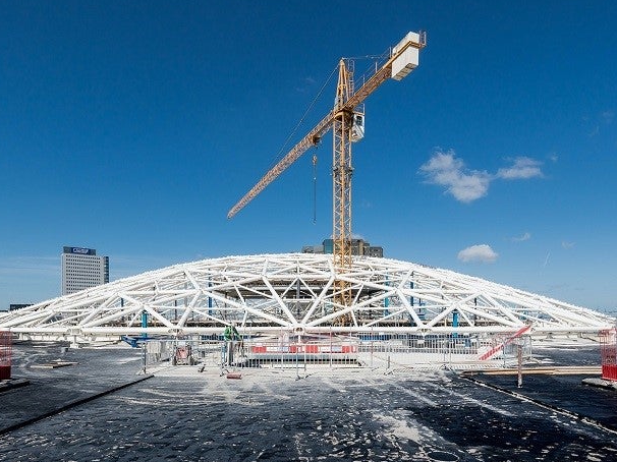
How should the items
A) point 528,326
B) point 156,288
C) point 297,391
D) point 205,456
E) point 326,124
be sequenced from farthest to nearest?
point 326,124 > point 156,288 > point 528,326 > point 297,391 > point 205,456

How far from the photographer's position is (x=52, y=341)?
4022 centimetres

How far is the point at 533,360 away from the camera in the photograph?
941 inches

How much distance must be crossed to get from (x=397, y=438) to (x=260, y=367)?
1217 centimetres

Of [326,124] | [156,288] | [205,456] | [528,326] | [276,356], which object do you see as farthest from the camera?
[326,124]

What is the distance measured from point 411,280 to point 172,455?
3088 centimetres

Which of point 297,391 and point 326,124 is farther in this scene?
point 326,124

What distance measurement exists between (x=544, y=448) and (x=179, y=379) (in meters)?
13.2

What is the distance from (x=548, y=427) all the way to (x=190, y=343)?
18.7 m

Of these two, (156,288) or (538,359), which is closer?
(538,359)

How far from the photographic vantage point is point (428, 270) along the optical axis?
38491 millimetres

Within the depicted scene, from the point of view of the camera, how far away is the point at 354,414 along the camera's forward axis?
36.6 feet

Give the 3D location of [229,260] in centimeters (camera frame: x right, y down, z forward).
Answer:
(-721, 270, 4159)

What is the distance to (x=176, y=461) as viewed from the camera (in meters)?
7.69

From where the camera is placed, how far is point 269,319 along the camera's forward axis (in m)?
29.4

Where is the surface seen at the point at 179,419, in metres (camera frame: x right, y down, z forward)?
(-3.06, 4.50, 10.74)

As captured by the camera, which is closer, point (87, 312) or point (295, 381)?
point (295, 381)

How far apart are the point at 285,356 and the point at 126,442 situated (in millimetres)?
14151

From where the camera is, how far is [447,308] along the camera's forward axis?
30166mm

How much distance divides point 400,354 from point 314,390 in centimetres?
1050

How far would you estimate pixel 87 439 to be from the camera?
912cm

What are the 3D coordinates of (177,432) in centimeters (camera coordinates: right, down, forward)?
(-276, 428, 953)

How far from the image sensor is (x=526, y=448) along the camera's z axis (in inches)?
324
